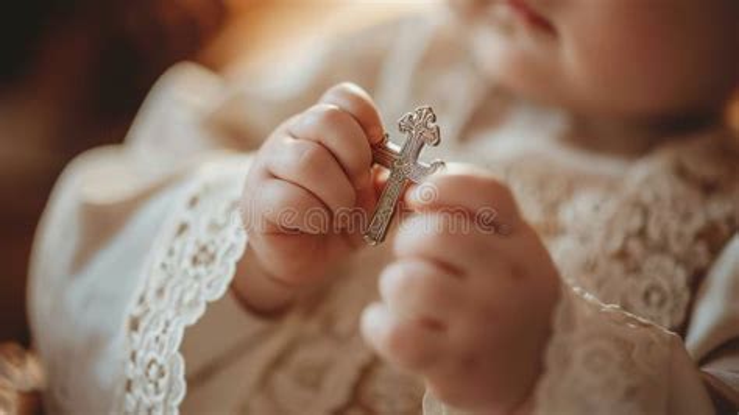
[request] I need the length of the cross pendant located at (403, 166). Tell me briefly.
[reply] around 3.6 cm
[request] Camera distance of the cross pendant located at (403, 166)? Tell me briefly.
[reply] About 29.6 cm from the camera.
